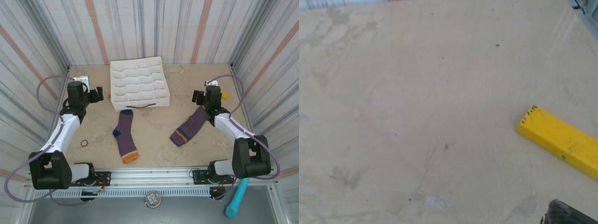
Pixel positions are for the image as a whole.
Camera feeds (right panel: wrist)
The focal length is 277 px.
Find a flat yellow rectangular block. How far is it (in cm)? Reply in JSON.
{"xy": [571, 145], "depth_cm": 25.0}
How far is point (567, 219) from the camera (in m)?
0.08
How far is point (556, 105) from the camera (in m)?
0.29
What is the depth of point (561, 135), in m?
0.26
